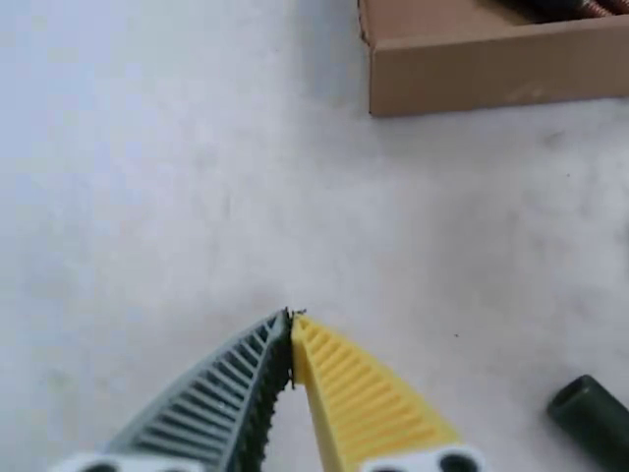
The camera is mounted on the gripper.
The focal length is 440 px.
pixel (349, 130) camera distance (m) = 0.193
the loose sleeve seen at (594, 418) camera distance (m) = 0.131
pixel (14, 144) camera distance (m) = 0.207
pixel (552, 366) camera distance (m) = 0.150
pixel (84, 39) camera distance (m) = 0.228
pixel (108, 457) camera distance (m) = 0.075
